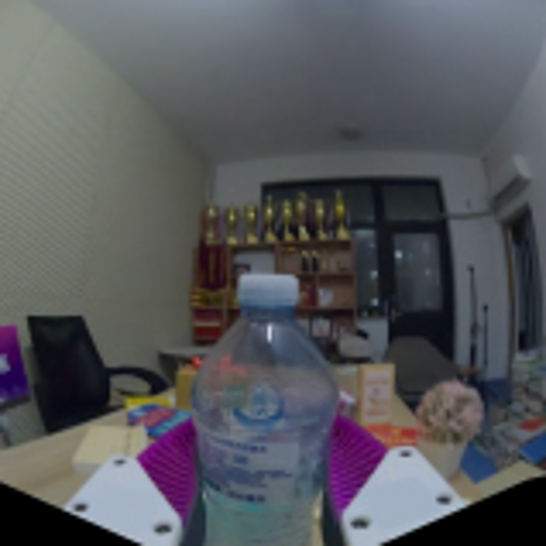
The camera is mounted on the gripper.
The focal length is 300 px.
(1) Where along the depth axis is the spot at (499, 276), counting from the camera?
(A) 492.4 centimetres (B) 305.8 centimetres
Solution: (B)
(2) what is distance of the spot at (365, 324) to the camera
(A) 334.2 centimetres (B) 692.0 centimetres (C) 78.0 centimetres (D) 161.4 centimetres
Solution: (A)
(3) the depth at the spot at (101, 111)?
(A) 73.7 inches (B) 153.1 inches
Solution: (A)
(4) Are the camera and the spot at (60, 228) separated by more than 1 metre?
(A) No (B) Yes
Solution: (B)
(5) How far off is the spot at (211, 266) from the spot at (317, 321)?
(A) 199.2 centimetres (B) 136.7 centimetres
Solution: (B)
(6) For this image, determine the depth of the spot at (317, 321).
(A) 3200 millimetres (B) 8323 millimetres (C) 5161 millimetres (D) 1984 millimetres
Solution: (A)
